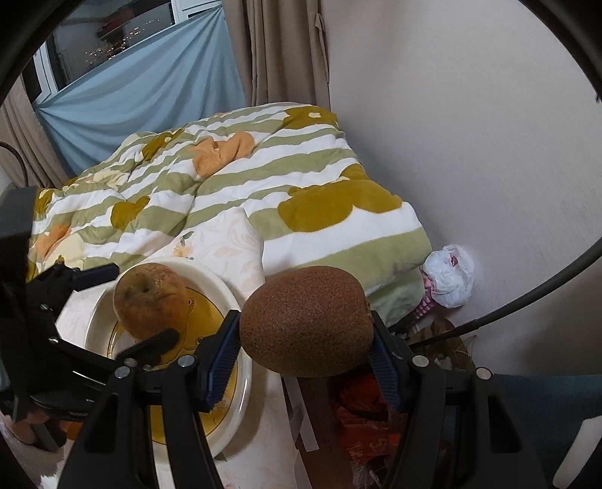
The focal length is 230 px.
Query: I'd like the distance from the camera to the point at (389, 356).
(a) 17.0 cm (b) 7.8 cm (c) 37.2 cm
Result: (b) 7.8 cm
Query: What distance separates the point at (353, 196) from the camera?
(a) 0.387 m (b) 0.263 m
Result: (a) 0.387 m
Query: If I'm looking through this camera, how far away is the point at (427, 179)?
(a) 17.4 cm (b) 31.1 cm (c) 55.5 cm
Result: (c) 55.5 cm
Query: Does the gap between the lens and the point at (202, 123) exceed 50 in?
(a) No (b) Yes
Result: (a) No
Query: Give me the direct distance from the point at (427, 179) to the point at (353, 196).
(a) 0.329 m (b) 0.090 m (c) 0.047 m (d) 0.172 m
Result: (a) 0.329 m
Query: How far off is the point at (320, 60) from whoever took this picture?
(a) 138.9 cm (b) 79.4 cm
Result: (b) 79.4 cm
